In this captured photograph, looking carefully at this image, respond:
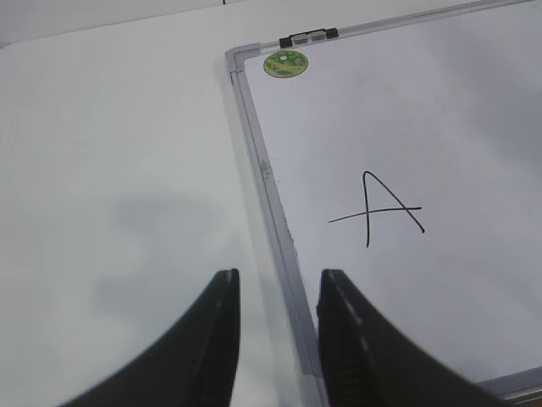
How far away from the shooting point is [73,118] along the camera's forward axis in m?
0.563

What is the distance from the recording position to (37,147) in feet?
1.748

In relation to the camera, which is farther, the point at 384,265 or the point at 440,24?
the point at 440,24

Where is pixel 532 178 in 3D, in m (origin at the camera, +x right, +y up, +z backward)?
(0.261, 0.011, -0.421)

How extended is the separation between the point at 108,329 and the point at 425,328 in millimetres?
270

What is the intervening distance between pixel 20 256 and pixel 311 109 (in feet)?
1.180

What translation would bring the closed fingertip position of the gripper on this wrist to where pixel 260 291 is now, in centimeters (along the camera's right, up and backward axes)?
(-1.2, -6.0, -25.7)

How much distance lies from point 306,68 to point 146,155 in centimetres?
24.4

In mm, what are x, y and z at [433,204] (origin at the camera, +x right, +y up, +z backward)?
(160, -15, -413)

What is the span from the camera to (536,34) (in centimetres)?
56.7

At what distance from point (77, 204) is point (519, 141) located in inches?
19.21

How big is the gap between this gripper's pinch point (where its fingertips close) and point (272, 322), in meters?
0.252

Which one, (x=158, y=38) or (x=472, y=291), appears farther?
(x=158, y=38)

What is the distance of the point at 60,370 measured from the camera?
1.154 ft

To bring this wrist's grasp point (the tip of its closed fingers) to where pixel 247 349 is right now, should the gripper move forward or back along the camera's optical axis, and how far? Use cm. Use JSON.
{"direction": "forward", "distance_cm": 22.6}

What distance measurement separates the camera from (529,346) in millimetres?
323

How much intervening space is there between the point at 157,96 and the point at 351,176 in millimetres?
298

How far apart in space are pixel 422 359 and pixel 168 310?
13.11 inches

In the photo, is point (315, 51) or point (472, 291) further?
point (315, 51)

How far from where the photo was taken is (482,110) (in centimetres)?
48.7

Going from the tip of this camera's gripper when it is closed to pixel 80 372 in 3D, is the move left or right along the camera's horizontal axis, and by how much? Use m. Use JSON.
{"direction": "left", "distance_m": 0.160}

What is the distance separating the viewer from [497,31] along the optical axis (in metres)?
0.579

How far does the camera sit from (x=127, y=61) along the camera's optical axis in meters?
0.636

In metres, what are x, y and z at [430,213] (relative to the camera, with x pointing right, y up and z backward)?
(0.155, -0.023, -0.407)

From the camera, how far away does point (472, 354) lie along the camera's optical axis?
32.4 cm
